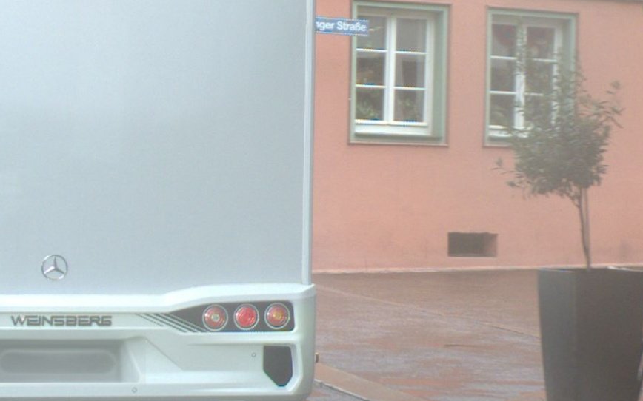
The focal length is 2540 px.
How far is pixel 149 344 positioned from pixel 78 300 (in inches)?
13.4

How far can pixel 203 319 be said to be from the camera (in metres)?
10.3

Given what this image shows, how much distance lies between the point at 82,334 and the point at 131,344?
212 mm

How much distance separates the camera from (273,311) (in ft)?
34.2

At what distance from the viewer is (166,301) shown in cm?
1036

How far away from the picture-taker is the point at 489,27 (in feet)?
78.6

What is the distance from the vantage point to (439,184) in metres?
23.7

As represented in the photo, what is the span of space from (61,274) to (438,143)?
1365cm

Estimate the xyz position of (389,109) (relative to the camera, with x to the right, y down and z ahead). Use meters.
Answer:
(0.63, -0.84, 23.76)

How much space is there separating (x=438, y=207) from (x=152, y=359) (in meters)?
13.6

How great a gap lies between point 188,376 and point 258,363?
0.96ft

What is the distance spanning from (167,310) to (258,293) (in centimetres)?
40

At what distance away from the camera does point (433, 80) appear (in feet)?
91.9

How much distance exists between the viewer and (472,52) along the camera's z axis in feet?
78.2

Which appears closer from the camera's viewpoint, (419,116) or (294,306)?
(294,306)

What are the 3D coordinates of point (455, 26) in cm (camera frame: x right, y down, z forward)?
(126, -164, 2395)

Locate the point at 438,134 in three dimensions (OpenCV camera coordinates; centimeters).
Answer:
(109, -61, 2370)

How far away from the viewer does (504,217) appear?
24.1 metres

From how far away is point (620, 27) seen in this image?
2477 centimetres
